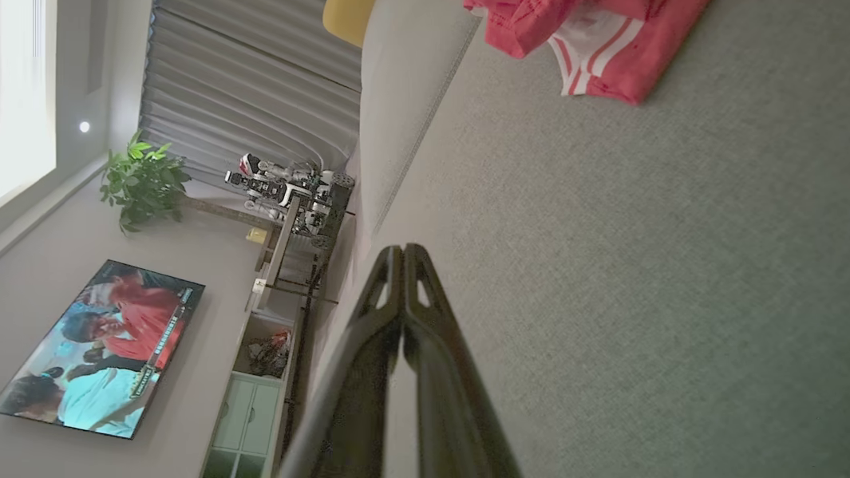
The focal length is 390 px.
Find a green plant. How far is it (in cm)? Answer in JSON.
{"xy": [140, 191], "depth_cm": 346.2}
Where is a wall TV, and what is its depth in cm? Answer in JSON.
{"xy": [97, 349], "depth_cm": 245.9}
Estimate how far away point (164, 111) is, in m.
3.980
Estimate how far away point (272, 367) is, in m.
2.719
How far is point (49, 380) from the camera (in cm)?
221.6
